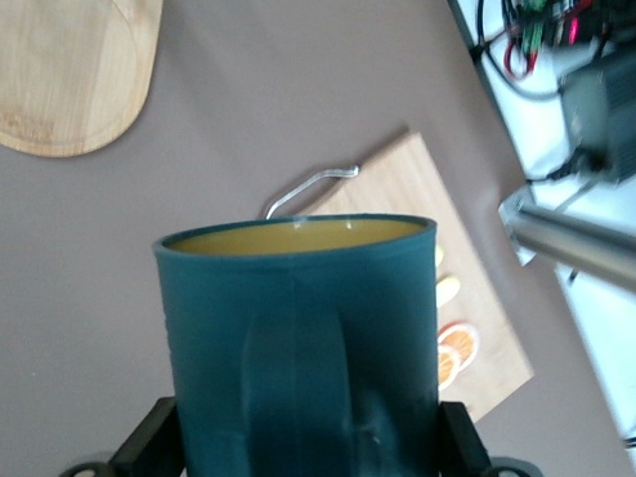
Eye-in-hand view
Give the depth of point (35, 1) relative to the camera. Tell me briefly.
The camera sees point (35, 1) at a depth of 34.1 cm.
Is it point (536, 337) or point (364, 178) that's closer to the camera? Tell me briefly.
Comparing point (536, 337) with point (364, 178), the nearer to the camera is point (364, 178).
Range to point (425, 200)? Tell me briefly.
In camera coordinates, point (425, 200) has a depth of 46.2 cm.
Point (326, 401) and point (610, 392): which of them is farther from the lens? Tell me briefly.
Comparing point (326, 401) with point (610, 392), the object at greater depth is point (610, 392).
